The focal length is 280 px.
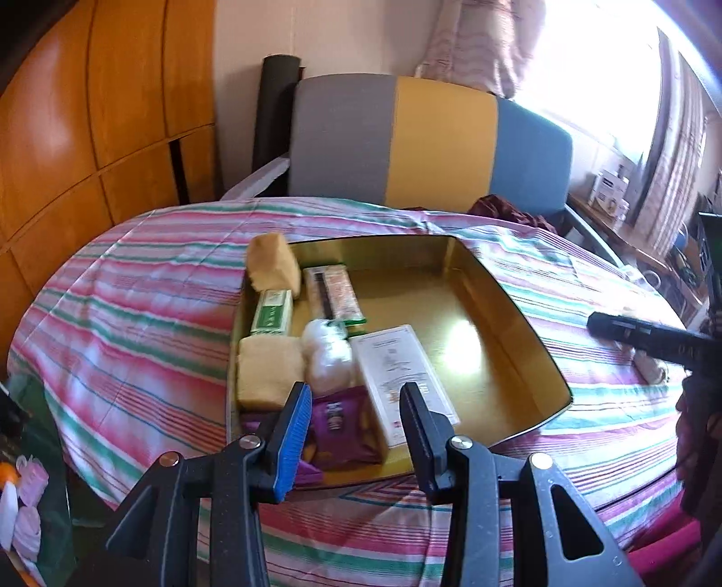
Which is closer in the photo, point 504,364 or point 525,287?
point 504,364

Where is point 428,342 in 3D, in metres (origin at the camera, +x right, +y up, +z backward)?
(0.079, -0.029, -0.292)

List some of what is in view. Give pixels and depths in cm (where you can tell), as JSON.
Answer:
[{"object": "green packet", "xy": [271, 313], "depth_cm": 26.9}, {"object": "gold tin", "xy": [519, 316], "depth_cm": 25.3}, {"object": "white box", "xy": [402, 382]}, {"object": "purple packet", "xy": [336, 427], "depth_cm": 18.5}]

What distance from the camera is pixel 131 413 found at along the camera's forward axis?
0.203 metres

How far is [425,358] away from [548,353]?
0.127m

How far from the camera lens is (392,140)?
0.834m

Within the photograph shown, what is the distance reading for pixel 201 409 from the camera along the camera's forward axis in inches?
8.74

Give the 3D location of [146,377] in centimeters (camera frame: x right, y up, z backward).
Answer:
(-23.0, -6.8, -23.8)

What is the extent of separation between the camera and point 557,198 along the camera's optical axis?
32.56 inches

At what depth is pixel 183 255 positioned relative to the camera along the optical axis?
406 mm

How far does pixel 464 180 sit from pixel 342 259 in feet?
2.555

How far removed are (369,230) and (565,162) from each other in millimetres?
985

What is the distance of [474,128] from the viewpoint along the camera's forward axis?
2.507 ft

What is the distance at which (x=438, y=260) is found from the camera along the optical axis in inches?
15.03

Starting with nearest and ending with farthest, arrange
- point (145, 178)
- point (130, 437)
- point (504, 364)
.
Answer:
point (130, 437) < point (504, 364) < point (145, 178)

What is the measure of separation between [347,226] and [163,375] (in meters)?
0.374

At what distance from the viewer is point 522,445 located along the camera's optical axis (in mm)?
204

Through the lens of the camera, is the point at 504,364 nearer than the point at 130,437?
No
